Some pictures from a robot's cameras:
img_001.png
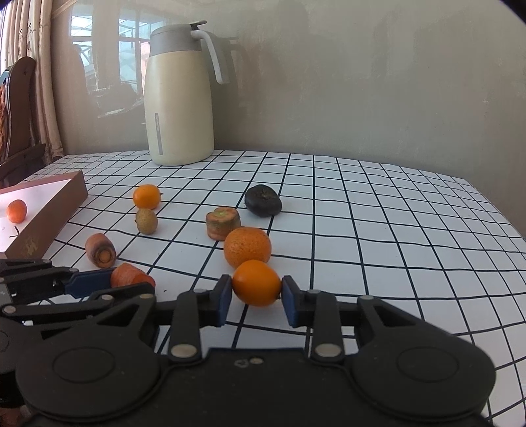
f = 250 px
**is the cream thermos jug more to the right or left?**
Left.

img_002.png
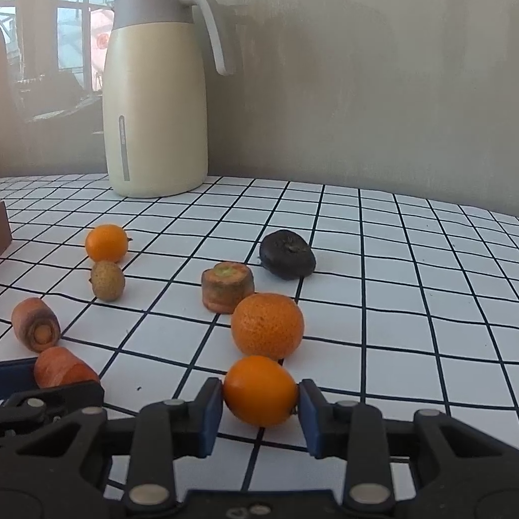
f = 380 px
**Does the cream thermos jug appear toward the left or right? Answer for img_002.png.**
Left.

